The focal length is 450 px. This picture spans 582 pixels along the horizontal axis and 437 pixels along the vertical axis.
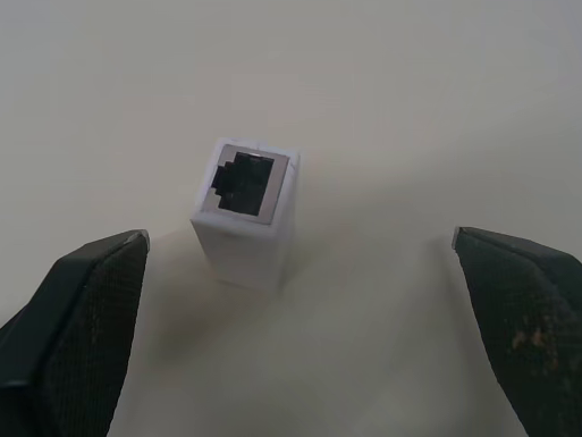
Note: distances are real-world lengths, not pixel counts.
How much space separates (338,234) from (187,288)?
4.2cm

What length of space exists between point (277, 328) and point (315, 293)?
0.013 meters

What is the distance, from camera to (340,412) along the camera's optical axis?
3.98 inches

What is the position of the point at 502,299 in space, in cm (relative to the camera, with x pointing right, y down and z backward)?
(3.8, 1.5, -8.4)

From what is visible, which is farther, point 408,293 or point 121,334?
point 408,293

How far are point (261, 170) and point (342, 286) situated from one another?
3.9cm

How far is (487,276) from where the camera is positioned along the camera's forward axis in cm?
9.0

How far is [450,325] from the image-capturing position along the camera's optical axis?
4.31 inches

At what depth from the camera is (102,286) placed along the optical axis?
0.238 feet

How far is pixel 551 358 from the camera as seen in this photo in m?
0.070

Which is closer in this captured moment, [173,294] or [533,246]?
[533,246]

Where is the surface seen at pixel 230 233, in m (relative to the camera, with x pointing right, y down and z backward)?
(-0.012, 0.003, -0.088)

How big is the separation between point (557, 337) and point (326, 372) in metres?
0.051

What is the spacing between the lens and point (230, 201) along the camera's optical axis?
9.3 cm

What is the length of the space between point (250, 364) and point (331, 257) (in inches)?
1.34

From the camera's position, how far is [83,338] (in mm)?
65

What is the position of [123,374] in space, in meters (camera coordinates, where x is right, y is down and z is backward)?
(-0.031, 0.029, -0.082)

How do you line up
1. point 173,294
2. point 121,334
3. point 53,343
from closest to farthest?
1. point 53,343
2. point 121,334
3. point 173,294

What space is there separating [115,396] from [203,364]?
0.027 m

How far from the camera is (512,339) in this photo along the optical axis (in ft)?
0.263

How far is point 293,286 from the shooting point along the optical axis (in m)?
0.114

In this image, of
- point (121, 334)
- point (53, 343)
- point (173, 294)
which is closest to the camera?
point (53, 343)

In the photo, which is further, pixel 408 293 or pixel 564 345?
pixel 408 293
